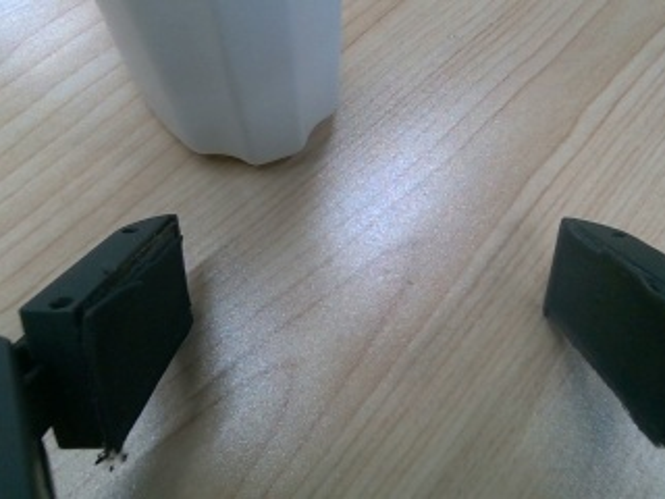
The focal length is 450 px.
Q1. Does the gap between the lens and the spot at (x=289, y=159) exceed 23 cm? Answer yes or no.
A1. no

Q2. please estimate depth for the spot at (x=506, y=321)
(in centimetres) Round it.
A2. 10 cm

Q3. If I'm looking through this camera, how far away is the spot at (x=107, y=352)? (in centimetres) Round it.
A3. 7 cm

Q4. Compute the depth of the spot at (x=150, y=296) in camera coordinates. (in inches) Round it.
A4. 3 in

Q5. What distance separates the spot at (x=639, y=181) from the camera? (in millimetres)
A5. 118 mm

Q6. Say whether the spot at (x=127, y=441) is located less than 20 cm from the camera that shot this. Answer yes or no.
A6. yes

